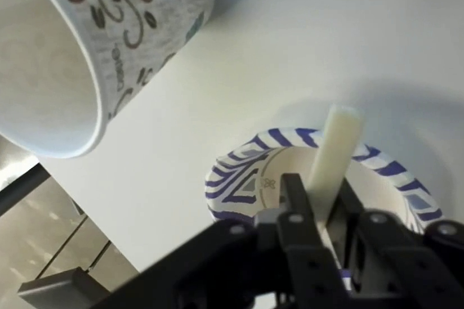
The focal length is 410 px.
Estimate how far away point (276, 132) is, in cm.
22.3
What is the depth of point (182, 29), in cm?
19.9
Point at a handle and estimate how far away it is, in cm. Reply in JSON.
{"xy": [334, 152], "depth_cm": 14.6}
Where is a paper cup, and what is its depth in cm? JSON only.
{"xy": [143, 17], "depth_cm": 16.4}
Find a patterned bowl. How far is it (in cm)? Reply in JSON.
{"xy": [234, 186], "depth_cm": 27.7}
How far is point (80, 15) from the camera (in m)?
0.14
